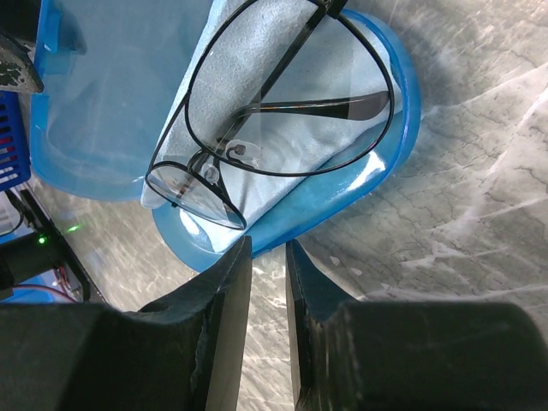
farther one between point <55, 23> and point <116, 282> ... point <116, 282>
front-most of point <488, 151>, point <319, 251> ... point <488, 151>
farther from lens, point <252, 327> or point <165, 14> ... point <252, 327>
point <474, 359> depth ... 3 cm
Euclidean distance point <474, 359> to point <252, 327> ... 20 cm
